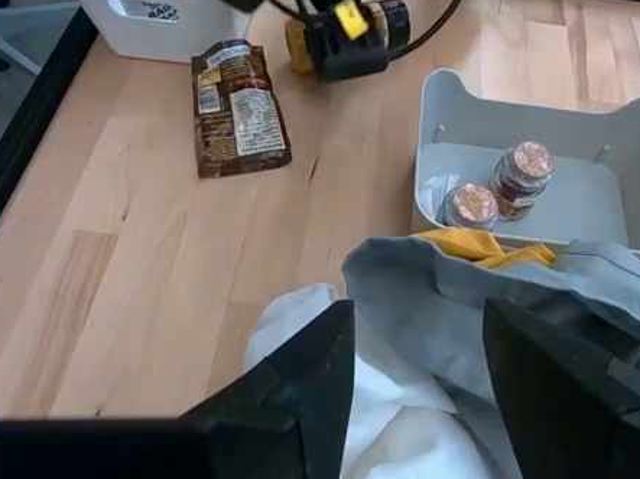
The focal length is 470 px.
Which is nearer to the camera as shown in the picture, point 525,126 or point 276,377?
point 276,377

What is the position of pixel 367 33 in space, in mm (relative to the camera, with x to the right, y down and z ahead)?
(35, -150, 340)

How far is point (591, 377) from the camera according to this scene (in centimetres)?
6.3

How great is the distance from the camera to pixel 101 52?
1.532 feet

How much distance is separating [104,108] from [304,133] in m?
0.178

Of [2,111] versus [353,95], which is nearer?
[353,95]

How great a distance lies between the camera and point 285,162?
404 millimetres

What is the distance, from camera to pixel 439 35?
47.6 cm

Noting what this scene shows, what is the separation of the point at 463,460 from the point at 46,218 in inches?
13.87

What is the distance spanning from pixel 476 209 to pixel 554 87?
0.226 metres

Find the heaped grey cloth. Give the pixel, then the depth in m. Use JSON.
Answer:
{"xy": [532, 295], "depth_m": 0.181}

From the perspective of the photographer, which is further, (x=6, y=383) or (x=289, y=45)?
(x=289, y=45)

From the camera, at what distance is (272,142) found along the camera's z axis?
0.409 metres

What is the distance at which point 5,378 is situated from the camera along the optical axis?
1.091ft

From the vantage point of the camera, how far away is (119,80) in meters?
0.451

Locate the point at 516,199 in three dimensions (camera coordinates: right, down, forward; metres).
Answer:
(0.150, -0.030, 0.344)

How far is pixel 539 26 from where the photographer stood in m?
0.481

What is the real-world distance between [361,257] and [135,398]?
0.204 m
